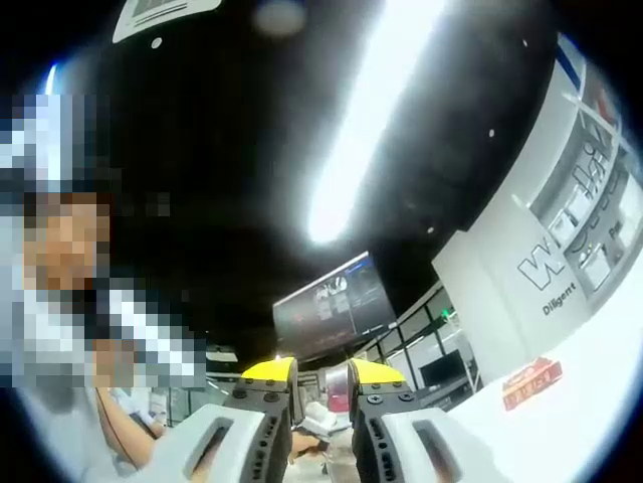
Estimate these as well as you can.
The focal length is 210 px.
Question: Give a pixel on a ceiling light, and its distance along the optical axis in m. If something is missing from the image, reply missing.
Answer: x=367, y=121, 1.37 m

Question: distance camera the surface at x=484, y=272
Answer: That's 2.18 m.

